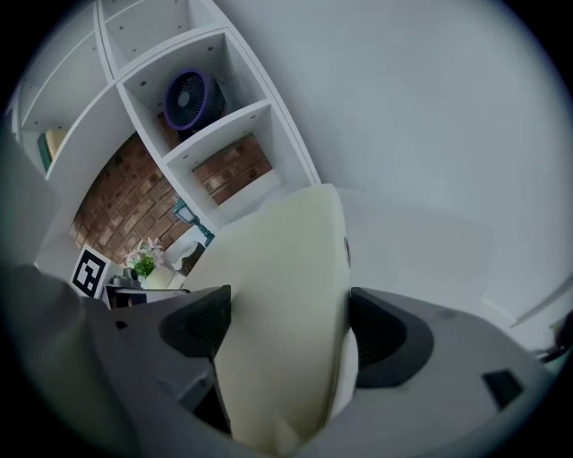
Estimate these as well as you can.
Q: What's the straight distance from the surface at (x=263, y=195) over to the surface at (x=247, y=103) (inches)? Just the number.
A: 12.5
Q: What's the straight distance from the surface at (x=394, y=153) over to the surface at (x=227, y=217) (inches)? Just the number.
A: 22.4
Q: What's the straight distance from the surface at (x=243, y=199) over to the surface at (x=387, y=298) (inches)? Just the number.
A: 20.5
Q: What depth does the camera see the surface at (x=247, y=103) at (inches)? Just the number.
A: 11.5
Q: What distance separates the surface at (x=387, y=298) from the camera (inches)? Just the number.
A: 2.0
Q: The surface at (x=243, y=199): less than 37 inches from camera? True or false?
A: True.
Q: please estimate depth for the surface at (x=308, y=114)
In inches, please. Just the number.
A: 15.1
